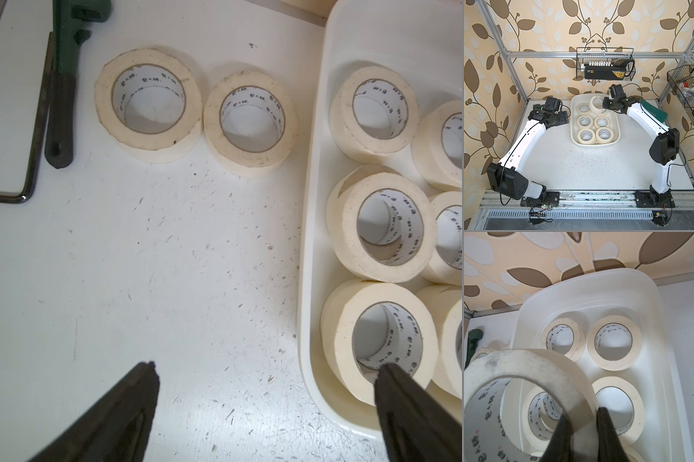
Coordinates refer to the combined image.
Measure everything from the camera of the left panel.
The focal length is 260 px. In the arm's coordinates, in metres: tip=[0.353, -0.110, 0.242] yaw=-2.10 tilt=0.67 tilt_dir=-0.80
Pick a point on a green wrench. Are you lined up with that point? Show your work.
Green wrench: at (68, 60)
Going straight down, the gripper lands at: (229, 307)
Gap right in the picture ≈ -0.197 m
Gap up in the picture ≈ 0.274 m
Picture right, in the arm's axes = (cos(yaw), sin(yaw)) = (cos(-2.10), sin(-2.10)) = (-0.505, -0.863)
Picture up, in the arm's axes = (-sin(yaw), cos(yaw)) = (0.863, -0.505)
Move = gap right · picture right + gap up · picture up = -0.197 · (-0.505, -0.863) + 0.274 · (0.863, -0.505) = (0.336, 0.032) m
New position = tip + move = (0.353, -0.110) + (0.336, 0.032) = (0.689, -0.078) m
Length of the move = √(0.336² + 0.032²) = 0.338 m
Lined up (within 0.02 m)? 0.338 ≥ 0.02, so no
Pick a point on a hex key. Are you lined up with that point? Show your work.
Hex key: at (39, 131)
Going straight down, the gripper lands at: (229, 307)
Gap right in the picture ≈ -0.225 m
Gap up in the picture ≈ 0.192 m
Picture right, in the arm's axes = (cos(yaw), sin(yaw)) = (cos(-2.10), sin(-2.10)) = (-0.505, -0.863)
Picture up, in the arm's axes = (-sin(yaw), cos(yaw)) = (0.863, -0.505)
Move = gap right · picture right + gap up · picture up = -0.225 · (-0.505, -0.863) + 0.192 · (0.863, -0.505) = (0.279, 0.097) m
New position = tip + move = (0.353, -0.110) + (0.279, 0.097) = (0.632, -0.013) m
Length of the move = √(0.279² + 0.097²) = 0.295 m
Lined up (within 0.02 m)? 0.295 ≥ 0.02, so no
